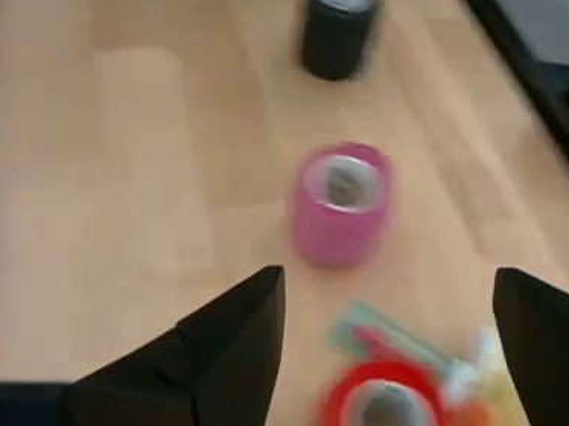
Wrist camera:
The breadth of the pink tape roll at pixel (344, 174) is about 0.04 m.
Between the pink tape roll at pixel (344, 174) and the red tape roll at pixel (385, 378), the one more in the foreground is the red tape roll.
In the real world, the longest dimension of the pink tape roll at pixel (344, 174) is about 0.07 m.
